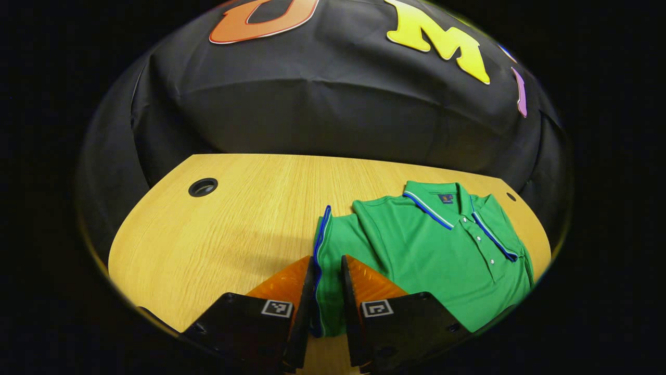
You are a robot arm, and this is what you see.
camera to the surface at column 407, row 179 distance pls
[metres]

About 0.305 metres from the camera.

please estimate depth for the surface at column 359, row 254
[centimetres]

Around 15.4 centimetres.

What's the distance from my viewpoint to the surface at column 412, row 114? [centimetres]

29.6 centimetres or so.

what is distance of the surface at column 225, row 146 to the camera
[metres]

The surface at column 225, row 146 sits about 0.316 metres away.

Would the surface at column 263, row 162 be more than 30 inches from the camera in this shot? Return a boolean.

false

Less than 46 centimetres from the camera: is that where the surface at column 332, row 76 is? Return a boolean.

true

